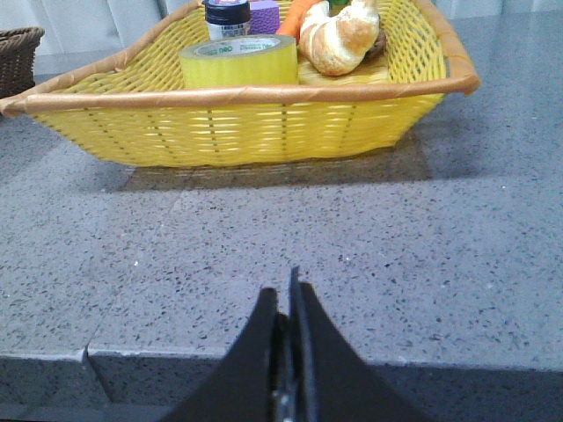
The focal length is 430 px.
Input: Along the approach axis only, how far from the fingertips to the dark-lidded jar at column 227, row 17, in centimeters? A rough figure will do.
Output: About 38 centimeters.
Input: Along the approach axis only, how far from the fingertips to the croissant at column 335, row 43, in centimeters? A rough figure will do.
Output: About 37 centimeters.
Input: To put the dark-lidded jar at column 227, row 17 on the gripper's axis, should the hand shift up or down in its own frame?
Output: Up.
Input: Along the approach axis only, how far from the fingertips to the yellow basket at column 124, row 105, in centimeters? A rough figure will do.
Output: About 17 centimeters.
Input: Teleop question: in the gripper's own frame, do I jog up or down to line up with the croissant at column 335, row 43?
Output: Up.
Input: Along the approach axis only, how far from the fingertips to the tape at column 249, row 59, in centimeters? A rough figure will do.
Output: About 29 centimeters.
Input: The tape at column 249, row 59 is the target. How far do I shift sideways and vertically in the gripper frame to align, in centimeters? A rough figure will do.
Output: 3 centimeters to the left and 5 centimeters up.
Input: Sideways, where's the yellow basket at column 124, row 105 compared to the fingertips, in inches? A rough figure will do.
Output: 4 inches to the left.
